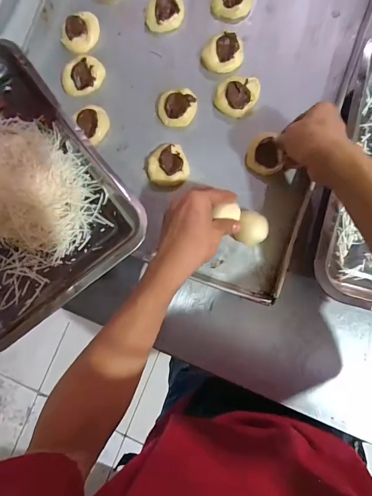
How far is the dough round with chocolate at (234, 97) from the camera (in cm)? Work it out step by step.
Opposite edges: (213, 97), (259, 97)
True size ~ 6.2 cm
Size in pixels = 259 - 213 = 46 px
Focal length ~ 310 px
Depth = focal length * true size / size in pixels = 310 * 6.2 / 46 = 41.8 cm
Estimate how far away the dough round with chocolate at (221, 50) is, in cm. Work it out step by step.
Opposite edges: (201, 53), (243, 53)
True size ~ 5.9 cm
Size in pixels = 243 - 201 = 42 px
Depth = focal length * true size / size in pixels = 310 * 5.9 / 42 = 43.5 cm
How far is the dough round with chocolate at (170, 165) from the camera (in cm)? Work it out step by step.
Opposite edges: (145, 165), (189, 166)
True size ~ 6.0 cm
Size in pixels = sqrt((189 - 145)**2 + (166 - 165)**2) = 44 px
Depth = focal length * true size / size in pixels = 310 * 6.0 / 44 = 42.3 cm
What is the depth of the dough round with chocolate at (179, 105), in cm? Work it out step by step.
Opposite edges: (156, 108), (197, 108)
True size ~ 5.6 cm
Size in pixels = 197 - 156 = 41 px
Depth = focal length * true size / size in pixels = 310 * 5.6 / 41 = 42.3 cm
